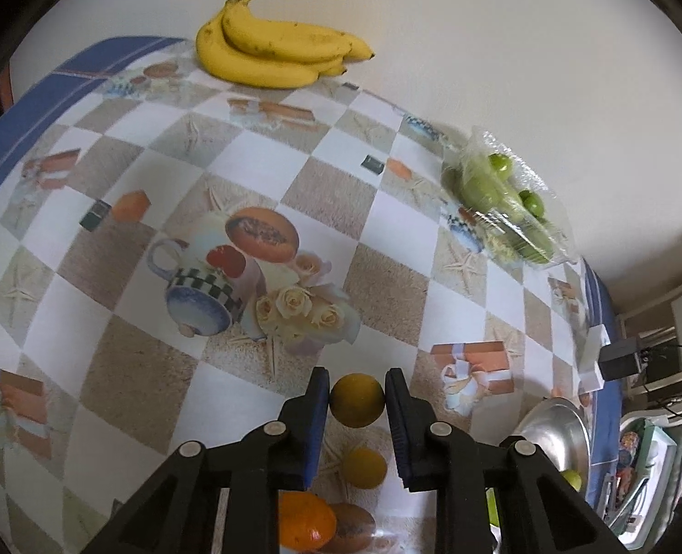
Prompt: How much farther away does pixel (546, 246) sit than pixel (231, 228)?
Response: Approximately 0.080 metres.

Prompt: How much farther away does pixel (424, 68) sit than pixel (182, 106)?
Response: Approximately 0.076 metres.

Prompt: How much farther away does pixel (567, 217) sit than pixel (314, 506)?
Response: Approximately 0.197 metres.

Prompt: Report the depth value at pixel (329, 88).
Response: Approximately 0.306 metres.

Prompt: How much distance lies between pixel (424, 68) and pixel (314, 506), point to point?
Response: Approximately 0.452 metres.

